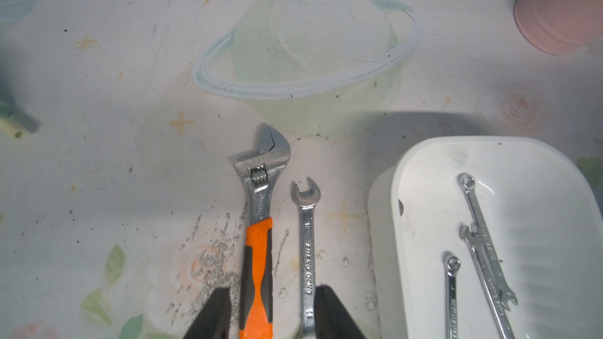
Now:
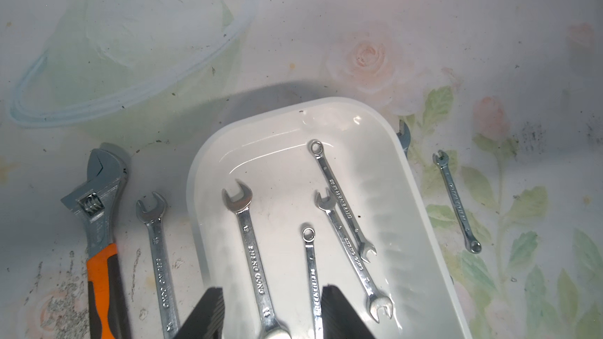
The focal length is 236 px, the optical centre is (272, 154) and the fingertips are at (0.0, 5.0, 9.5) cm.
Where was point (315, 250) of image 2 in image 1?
[456, 282]
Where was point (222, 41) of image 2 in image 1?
[386, 60]
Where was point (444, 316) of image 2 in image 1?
out of view
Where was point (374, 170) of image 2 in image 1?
[538, 218]
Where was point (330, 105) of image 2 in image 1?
[520, 144]
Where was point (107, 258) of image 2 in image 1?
[267, 229]
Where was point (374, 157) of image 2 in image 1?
[545, 205]
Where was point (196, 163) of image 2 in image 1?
[394, 168]
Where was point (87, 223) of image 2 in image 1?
[251, 192]
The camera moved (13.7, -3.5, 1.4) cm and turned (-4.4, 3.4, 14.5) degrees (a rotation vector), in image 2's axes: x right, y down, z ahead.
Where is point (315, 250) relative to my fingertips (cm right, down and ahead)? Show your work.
Same point in image 1: (456, 282)
Lens distortion: small
With the camera's turn undone = (456, 282) rotated by (4.4, -3.4, -14.5) degrees = (451, 211)
Disparity in x = 451 - 315 = 136 px
Pixels from centre = 451 - 272 = 179 px
Depth = (focal length * move right - pixels from centre * move ahead) / disparity = (236 * 13.7 - 179 * 1.4) / 136 = (3233.2 - 250.6) / 136 = 2982.6 / 136 = 21.9 cm
Right of the camera: about 4.0 cm
Down from the camera: about 8.3 cm
From the fingertips = (right, down, depth) - fingertips = (4.0, 8.3, 21.9) - (0.0, 5.0, 9.5) = (4.0, 3.3, 12.4) cm
Between the fingers? no
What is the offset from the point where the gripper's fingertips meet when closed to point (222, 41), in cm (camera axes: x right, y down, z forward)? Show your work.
Same point in image 1: (386, 60)
Lens distortion: small
With the camera's turn undone = (386, 60) rotated by (4.4, -3.4, -14.5) degrees = (344, 16)
Disparity in x = 344 - 222 = 122 px
Pixels from centre = 344 - 272 = 72 px
Depth = (focal length * move right - pixels from centre * move ahead) / disparity = (236 * 13.7 - 72 * 1.4) / 122 = (3233.2 - 100.8) / 122 = 3132.4 / 122 = 25.7 cm
Right of the camera: about -5.4 cm
Down from the camera: about -11.6 cm
From the fingertips = (right, down, depth) - fingertips = (-5.4, -11.6, 25.7) - (0.0, 5.0, 9.5) = (-5.4, -16.6, 16.2) cm
Between the fingers? no
